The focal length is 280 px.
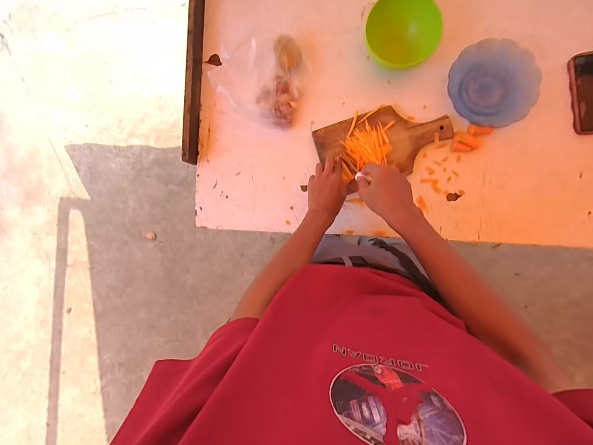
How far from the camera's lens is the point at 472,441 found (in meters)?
0.182

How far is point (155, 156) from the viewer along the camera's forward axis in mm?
1438

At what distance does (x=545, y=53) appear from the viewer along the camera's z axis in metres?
0.596

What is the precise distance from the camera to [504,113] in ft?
1.970

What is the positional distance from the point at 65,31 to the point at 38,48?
18.6cm

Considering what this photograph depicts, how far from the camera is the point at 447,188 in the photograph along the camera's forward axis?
2.049ft

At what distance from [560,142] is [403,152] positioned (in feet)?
1.092

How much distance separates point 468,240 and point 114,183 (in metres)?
1.584

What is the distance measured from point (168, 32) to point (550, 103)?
1636mm

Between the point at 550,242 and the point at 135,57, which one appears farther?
the point at 135,57

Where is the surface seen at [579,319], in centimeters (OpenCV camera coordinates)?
(131.2, 44.7, 128.9)

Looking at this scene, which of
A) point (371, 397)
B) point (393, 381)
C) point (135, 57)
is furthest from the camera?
point (135, 57)

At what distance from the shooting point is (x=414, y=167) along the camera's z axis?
0.627m

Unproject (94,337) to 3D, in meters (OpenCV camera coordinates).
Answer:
(-1.041, 0.591, 1.434)

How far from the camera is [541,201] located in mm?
610

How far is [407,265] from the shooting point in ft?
1.616

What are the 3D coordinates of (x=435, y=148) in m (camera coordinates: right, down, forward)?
(0.311, -0.167, 0.623)

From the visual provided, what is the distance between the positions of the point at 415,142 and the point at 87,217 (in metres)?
1.615

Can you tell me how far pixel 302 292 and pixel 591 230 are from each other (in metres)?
0.679

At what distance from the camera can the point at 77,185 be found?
146.1cm

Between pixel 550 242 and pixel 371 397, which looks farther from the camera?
pixel 550 242

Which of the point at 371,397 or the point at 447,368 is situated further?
the point at 447,368

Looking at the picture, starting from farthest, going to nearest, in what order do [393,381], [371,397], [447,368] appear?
1. [447,368]
2. [393,381]
3. [371,397]
